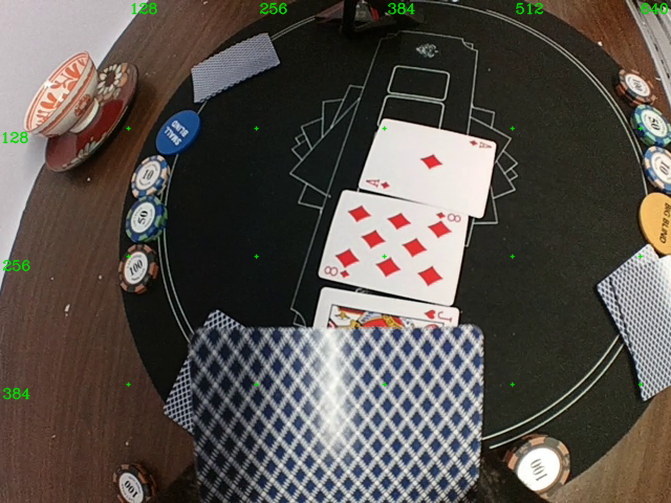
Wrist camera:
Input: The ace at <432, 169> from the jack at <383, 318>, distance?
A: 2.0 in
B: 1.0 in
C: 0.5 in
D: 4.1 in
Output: D
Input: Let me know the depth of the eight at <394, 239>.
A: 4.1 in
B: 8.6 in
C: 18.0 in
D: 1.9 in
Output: B
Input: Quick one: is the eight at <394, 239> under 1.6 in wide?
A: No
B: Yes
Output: A
